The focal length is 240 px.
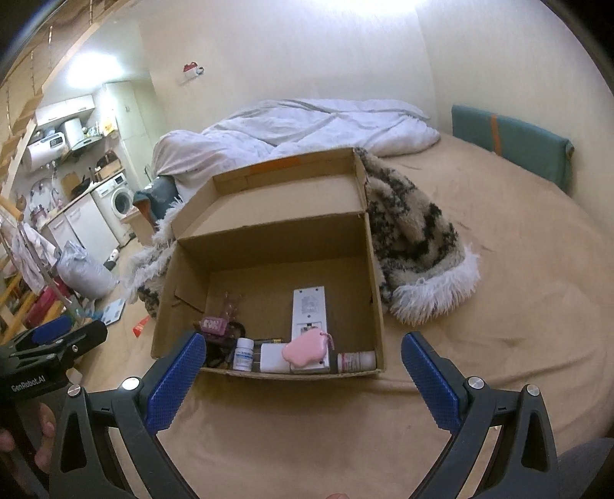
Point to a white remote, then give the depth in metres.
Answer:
(309, 306), 0.306 metres

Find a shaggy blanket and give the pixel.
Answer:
(415, 237)

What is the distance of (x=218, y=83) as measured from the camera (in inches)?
49.11

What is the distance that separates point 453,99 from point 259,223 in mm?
1778

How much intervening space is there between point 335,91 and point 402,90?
49.9 cm

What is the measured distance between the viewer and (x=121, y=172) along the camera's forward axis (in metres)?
2.21

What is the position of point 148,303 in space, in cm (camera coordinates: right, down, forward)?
(-31.9, 7.5, 39.9)

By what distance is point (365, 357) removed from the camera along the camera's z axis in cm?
26.4

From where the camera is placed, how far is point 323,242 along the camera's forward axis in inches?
12.73

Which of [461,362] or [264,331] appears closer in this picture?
[461,362]

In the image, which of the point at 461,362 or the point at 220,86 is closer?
the point at 461,362

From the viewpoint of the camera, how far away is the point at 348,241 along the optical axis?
12.59 inches

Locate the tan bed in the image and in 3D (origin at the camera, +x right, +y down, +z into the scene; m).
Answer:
(498, 306), at (0.296, 0.063, 0.268)

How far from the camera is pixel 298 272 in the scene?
0.37 m

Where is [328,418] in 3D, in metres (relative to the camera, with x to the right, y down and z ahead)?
(0.026, 0.176, 0.232)

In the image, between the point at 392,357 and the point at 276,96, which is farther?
the point at 276,96

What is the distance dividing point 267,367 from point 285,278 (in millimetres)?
141

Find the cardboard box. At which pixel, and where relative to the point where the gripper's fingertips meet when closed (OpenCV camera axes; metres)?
(376, 292), offset (0.069, -0.010, 0.099)

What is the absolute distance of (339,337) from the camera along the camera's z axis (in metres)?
0.30

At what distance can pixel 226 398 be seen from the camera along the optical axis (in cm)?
27.0

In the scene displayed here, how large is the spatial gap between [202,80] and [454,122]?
5.769ft
